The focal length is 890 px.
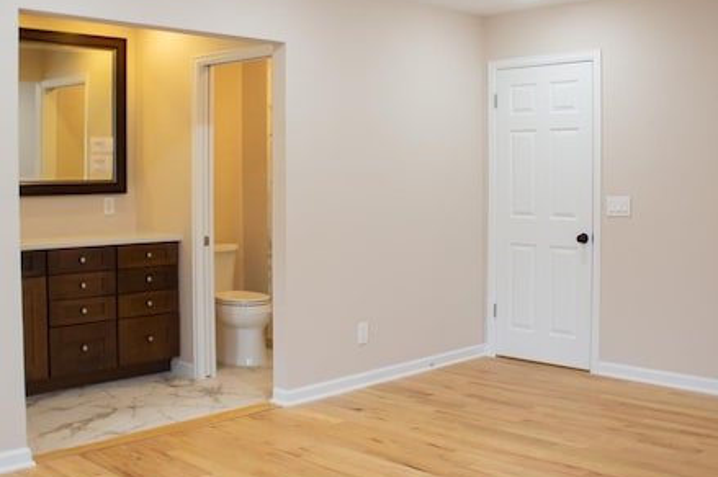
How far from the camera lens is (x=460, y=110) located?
5955 mm

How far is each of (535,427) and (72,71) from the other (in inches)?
135

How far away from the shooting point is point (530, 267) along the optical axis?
5933 mm

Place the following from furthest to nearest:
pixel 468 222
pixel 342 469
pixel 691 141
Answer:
1. pixel 468 222
2. pixel 691 141
3. pixel 342 469

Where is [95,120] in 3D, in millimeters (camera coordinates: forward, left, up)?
(5566, 1639, 739)

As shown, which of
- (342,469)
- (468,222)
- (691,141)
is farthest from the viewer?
(468,222)

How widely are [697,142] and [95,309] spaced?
3.61 m

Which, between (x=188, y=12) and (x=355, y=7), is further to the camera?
(x=355, y=7)

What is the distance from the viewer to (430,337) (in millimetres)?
5796

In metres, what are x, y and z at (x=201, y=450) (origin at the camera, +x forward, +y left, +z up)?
(4.13, 0.72, -0.97)

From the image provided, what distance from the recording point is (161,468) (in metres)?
3.88

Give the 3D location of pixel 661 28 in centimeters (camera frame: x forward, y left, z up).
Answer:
(522, -178, 124)

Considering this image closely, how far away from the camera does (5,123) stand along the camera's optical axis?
3738 mm

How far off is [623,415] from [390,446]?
4.39ft

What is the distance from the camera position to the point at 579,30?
5.56m

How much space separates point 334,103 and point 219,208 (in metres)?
1.91

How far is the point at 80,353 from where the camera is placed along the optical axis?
5169 mm

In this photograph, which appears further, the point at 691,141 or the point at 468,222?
the point at 468,222

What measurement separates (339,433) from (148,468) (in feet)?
3.15

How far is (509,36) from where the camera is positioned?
5927 millimetres

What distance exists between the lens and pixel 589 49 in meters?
5.53

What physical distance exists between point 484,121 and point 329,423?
2.53 m

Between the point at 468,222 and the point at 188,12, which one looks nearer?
the point at 188,12
